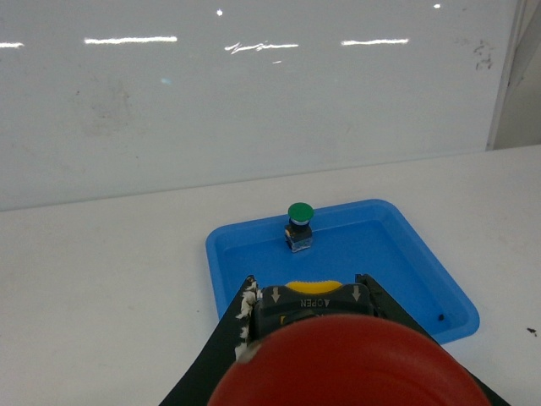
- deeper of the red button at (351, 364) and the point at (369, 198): The point at (369, 198).
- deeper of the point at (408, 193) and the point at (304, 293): The point at (408, 193).
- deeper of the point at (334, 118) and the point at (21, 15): The point at (334, 118).
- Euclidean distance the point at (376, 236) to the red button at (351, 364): 534 millimetres.
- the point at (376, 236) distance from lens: 573 millimetres.
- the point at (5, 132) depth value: 563 millimetres.
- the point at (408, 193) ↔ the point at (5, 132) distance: 721 millimetres.
